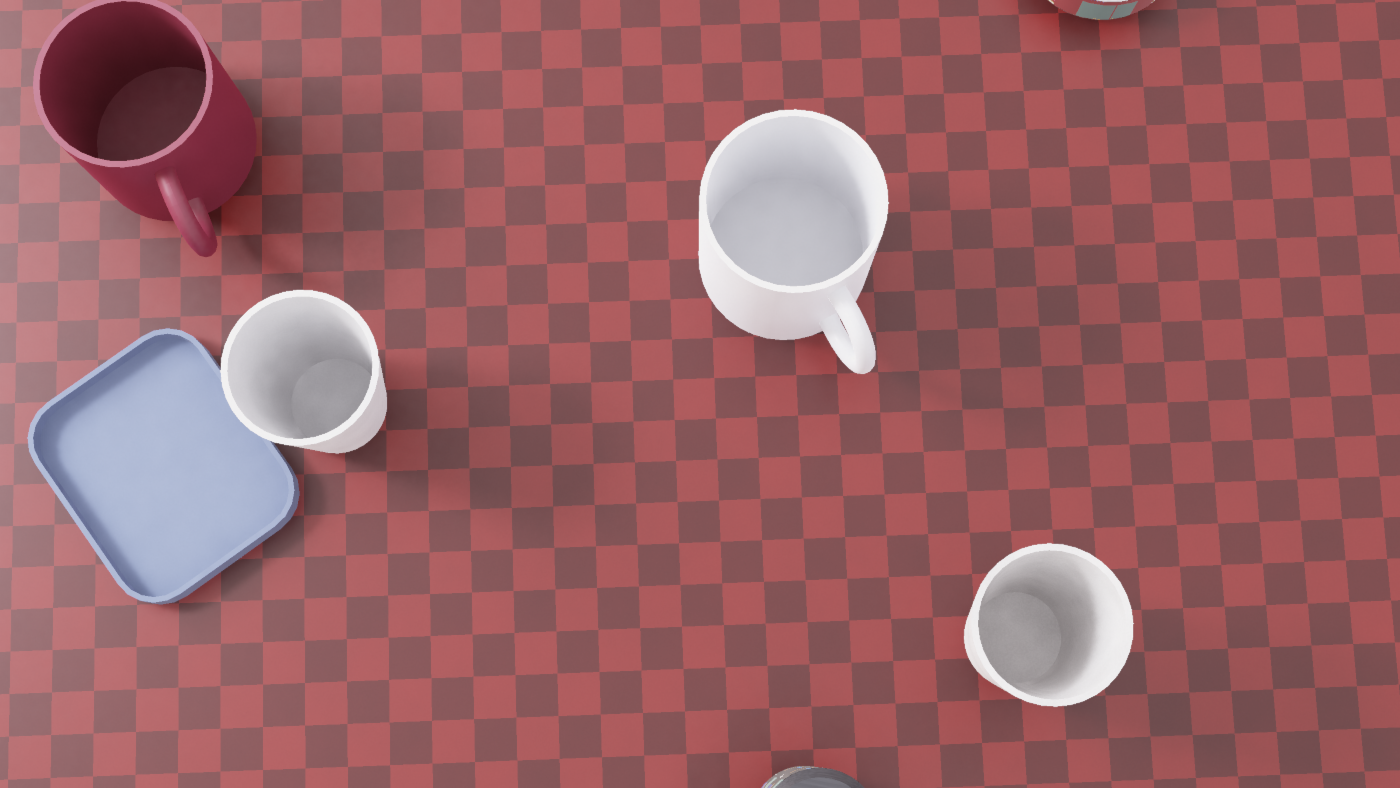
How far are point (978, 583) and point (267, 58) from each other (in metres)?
0.459

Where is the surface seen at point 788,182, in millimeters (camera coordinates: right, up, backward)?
(46, 109, -1082)

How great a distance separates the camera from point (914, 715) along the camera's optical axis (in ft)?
3.411

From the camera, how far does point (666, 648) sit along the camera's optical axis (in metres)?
1.045

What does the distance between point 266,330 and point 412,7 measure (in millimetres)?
212

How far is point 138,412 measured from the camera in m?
1.061

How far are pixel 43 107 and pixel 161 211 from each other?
0.093m

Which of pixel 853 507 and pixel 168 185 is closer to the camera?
pixel 168 185

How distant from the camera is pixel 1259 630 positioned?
1.048 metres

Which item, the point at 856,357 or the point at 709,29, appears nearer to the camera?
the point at 856,357

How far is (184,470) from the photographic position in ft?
3.465

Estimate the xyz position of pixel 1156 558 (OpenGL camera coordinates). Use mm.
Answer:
(230, -83, -1053)

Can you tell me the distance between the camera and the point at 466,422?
106.4 cm

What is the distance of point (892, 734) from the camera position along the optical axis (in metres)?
1.038

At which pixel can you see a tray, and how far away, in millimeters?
(161, 467), 1056 millimeters

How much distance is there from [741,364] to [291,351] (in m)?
0.226

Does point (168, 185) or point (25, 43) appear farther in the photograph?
point (25, 43)

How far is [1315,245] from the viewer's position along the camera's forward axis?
108.1 centimetres
